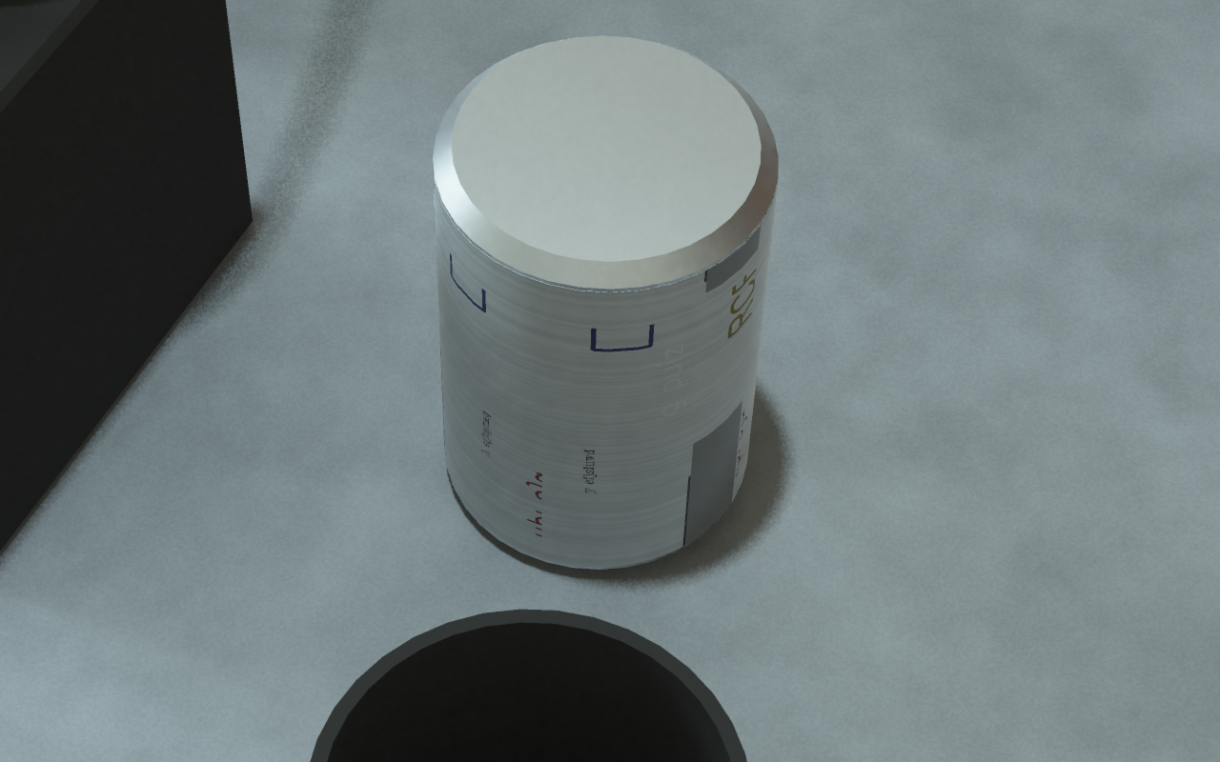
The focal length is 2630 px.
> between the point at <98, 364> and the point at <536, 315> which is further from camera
The point at <98, 364>.
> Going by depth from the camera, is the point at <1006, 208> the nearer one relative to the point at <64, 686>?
No.
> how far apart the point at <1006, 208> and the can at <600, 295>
19.4cm.
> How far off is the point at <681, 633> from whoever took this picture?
61.4cm.
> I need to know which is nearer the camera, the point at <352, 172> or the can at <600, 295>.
The can at <600, 295>.
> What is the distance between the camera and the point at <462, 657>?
49.7cm.
